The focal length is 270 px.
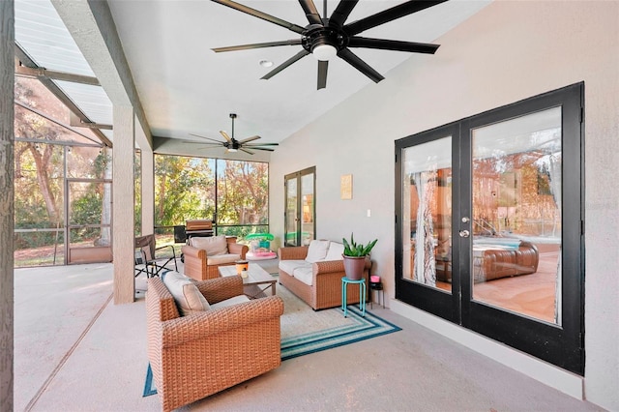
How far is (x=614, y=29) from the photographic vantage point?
1.78 metres

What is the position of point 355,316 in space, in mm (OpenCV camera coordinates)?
(567, 1366, 3322)

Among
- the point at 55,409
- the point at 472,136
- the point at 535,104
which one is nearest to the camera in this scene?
the point at 55,409

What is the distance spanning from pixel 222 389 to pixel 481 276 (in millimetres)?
2475

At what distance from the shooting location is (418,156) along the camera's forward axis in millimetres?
3291

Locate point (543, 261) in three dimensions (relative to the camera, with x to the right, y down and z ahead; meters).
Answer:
(1.91, 0.46, 2.20)

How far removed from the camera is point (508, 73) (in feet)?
7.72

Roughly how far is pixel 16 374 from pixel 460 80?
4.69 metres

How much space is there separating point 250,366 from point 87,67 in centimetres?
420

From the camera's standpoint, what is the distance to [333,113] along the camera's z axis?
495 cm

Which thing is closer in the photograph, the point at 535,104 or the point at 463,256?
the point at 535,104

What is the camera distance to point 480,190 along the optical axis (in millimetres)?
2627

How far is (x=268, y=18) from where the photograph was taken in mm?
1781

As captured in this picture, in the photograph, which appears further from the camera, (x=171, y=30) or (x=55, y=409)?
(x=171, y=30)

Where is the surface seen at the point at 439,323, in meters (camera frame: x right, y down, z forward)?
(1.40, 1.26, 2.89)

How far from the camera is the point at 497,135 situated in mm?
2490

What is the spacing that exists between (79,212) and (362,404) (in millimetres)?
7548

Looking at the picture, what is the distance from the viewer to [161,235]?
7.05 meters

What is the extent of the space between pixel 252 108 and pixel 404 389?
470cm

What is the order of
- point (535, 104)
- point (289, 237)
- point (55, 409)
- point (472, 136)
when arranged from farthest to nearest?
point (289, 237), point (472, 136), point (535, 104), point (55, 409)

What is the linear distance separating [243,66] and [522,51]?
2.95 meters

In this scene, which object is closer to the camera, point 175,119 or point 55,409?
point 55,409

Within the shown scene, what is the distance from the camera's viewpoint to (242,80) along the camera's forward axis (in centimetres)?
388
